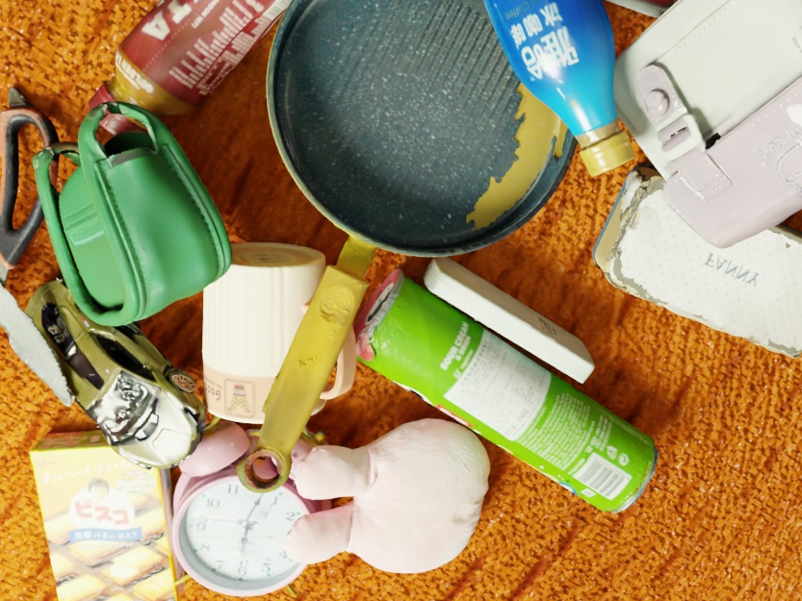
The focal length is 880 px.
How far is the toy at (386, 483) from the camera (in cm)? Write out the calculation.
Opposite edges: (291, 475), (489, 475)
Physical size parallel to the image plane ≈ 14.5 cm
Apparent size = 489 - 291 = 198 px
Distance from the camera = focal length × physical size / apparent size = 880 × 14.5 / 198 = 64.4 cm
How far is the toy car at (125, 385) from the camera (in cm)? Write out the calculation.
Opposite edges: (33, 293), (191, 452)
Physical size parallel to the image plane ≈ 15.2 cm
Apparent size = √((191 - 33)² + (452 - 293)²) = 224 px
Distance from the camera = focal length × physical size / apparent size = 880 × 15.2 / 224 = 59.7 cm
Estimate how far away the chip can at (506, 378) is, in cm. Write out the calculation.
Opposite edges: (363, 305), (644, 490)
Physical size parallel to the image plane ≈ 24.4 cm
Apparent size = √((644 - 363)² + (490 - 305)²) = 336 px
Distance from the camera = focal length × physical size / apparent size = 880 × 24.4 / 336 = 63.9 cm
